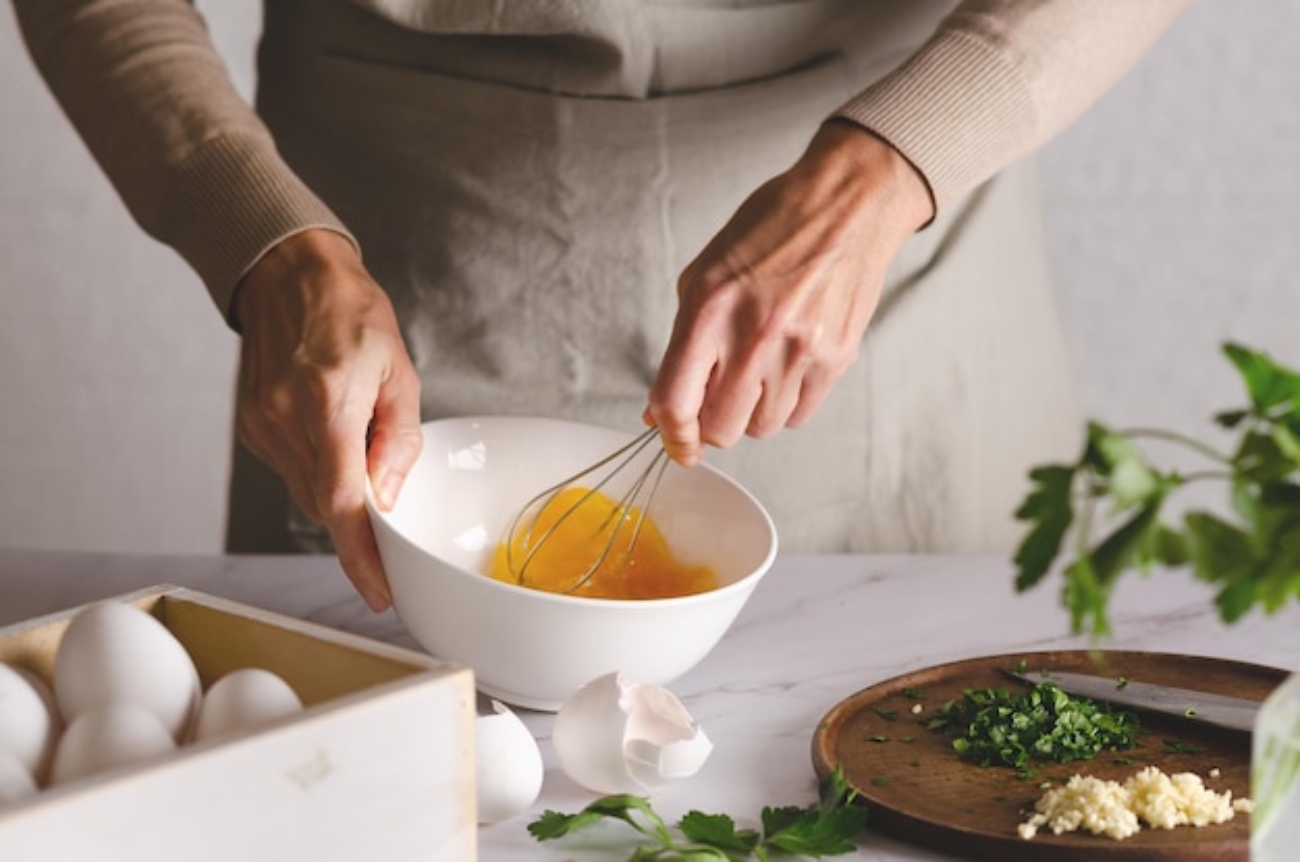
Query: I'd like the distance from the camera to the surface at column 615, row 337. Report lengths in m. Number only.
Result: 1.47
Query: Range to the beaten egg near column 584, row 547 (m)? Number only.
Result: 1.26
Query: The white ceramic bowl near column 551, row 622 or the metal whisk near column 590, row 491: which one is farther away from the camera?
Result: metal whisk
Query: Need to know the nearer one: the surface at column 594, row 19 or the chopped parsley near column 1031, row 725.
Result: chopped parsley near column 1031, row 725
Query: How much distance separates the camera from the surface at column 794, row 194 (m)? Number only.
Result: 1.25
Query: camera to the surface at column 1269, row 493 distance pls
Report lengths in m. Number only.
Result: 0.83
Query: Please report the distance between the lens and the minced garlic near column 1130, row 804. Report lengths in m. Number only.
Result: 1.01
